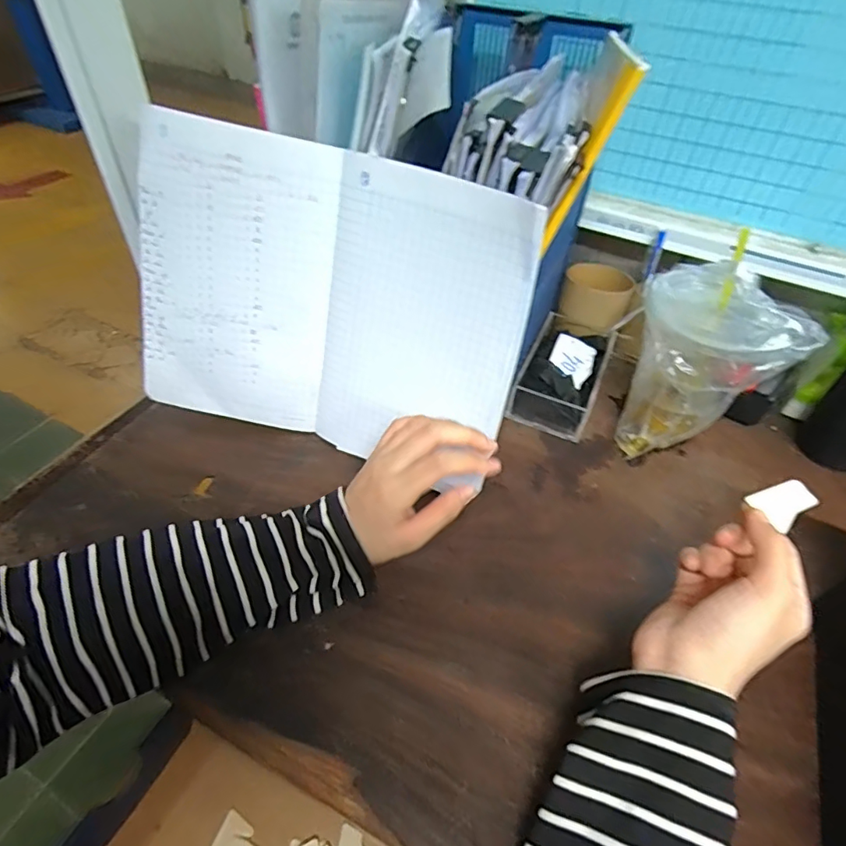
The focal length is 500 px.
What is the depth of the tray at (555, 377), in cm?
54.7
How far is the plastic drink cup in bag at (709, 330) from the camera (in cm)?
46.7
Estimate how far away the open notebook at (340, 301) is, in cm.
41.3
